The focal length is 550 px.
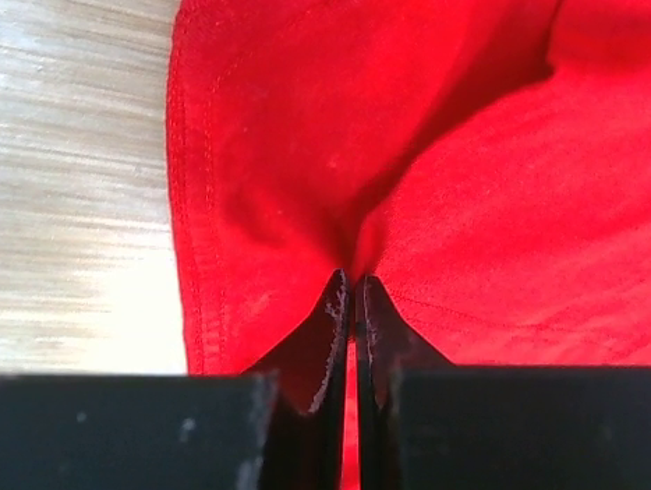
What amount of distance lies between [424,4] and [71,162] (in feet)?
0.284

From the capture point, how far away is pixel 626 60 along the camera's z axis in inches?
4.96

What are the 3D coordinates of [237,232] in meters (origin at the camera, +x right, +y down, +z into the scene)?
(-0.022, -0.003, 0.144)

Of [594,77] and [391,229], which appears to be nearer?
[594,77]

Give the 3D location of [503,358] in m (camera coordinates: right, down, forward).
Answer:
(0.070, 0.044, 0.212)

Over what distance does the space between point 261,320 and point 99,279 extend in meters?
0.048

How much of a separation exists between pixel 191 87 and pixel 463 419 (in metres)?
0.103

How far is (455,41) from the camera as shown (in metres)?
0.122

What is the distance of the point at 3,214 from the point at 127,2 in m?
0.061

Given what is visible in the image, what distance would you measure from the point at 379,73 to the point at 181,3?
0.045 meters

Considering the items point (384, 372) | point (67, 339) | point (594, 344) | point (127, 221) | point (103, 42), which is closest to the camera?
point (384, 372)

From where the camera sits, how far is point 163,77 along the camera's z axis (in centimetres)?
11.7

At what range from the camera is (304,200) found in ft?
0.469

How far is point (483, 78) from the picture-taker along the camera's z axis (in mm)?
129

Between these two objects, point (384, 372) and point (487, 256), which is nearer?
point (384, 372)

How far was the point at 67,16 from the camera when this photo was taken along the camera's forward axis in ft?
0.346

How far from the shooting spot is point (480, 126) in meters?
0.136

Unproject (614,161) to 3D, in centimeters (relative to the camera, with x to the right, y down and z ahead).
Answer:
(8.4, -2.4, 15.2)

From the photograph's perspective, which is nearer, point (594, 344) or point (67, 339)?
point (67, 339)

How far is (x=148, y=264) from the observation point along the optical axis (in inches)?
6.00

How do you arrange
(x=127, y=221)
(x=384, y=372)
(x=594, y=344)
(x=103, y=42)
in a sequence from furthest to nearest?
(x=594, y=344) > (x=127, y=221) > (x=103, y=42) > (x=384, y=372)

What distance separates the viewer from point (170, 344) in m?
0.176
